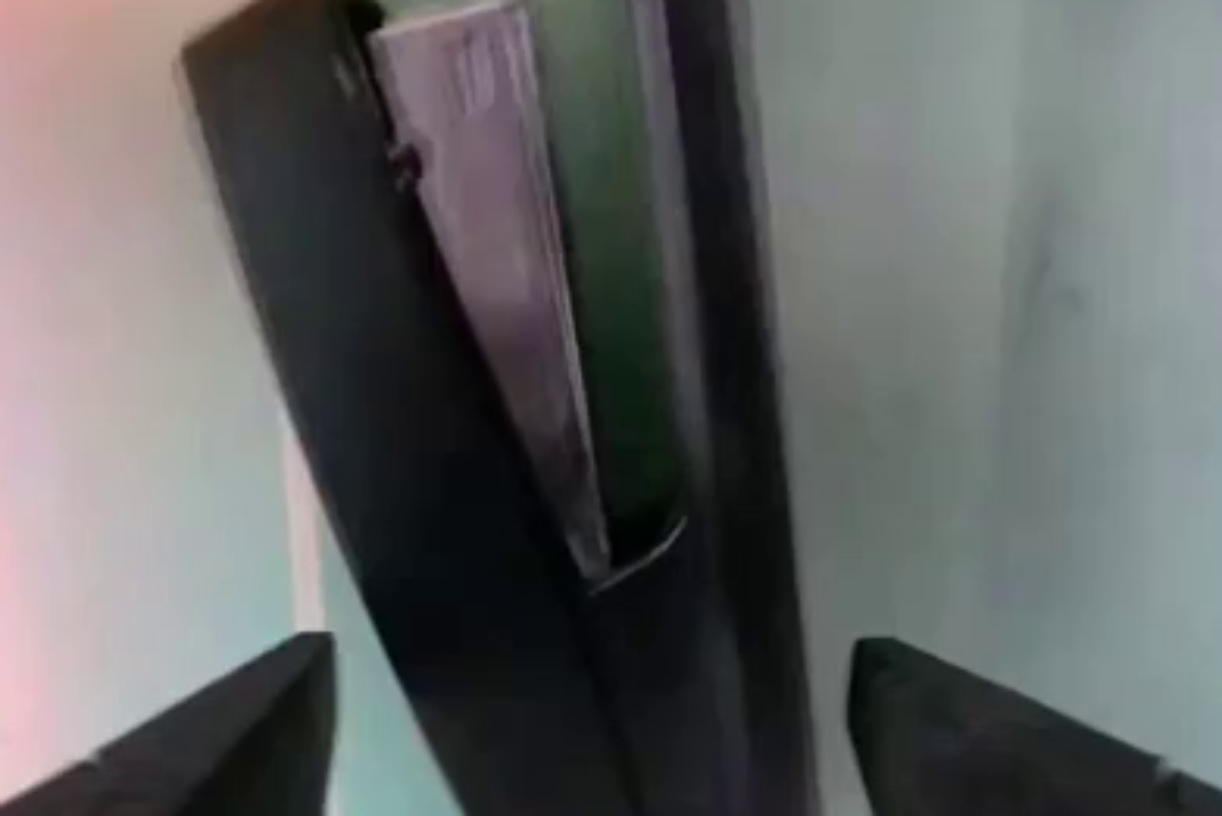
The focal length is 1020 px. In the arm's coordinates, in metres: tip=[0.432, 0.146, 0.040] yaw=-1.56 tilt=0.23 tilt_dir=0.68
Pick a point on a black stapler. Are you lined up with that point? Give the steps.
Black stapler: at (507, 486)
Going straight down, the gripper lands at: (613, 702)
Error right in the image ≈ -0.010 m
Error up in the image ≈ 0.024 m
Image right, in the arm's axes = (cos(yaw), sin(yaw)) = (cos(-1.56), sin(-1.56)) = (0.011, -1.000)
Image up, in the arm's axes = (-sin(yaw), cos(yaw)) = (1.000, 0.011)
Move = error right × image right + error up × image up = -0.010 × (0.011, -1.000) + 0.024 × (1.000, 0.011) = (0.024, 0.010) m
Goal = tip + move = (0.432, 0.146) + (0.024, 0.010) = (0.456, 0.156) m
Distance to move = √(0.024² + 0.010²) = 0.026 m
Lined up (within 0.02 m)? 0.026 ≥ 0.02, so no
